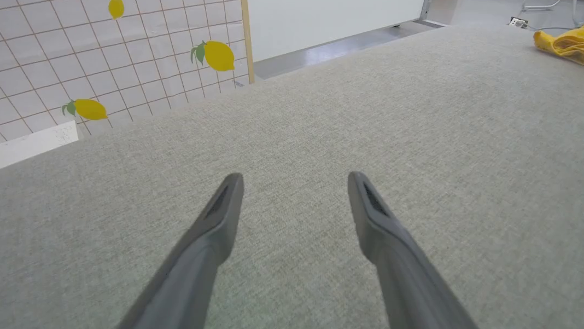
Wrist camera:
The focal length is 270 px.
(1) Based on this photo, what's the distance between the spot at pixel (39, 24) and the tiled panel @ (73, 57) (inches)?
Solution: About 3.0 inches
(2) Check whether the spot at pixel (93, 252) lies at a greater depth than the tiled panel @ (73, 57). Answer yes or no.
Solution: No
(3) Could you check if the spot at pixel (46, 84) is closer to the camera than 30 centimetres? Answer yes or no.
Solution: No
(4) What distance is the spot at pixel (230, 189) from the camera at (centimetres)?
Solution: About 9.5 centimetres
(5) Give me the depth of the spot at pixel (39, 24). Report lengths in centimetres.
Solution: About 46.3 centimetres
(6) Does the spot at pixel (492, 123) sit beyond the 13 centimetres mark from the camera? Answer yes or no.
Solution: Yes
